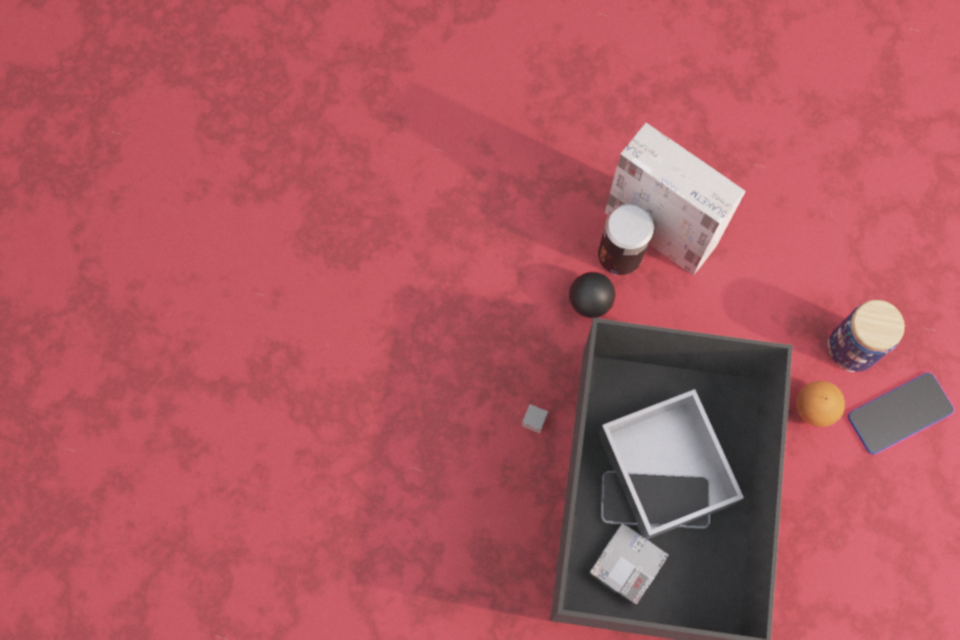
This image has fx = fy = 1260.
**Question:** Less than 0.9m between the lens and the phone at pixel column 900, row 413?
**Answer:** no

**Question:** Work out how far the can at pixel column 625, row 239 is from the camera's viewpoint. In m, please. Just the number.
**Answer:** 1.72

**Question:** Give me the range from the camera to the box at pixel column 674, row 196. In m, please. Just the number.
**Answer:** 1.65

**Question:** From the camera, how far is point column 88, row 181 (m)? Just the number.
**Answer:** 1.87

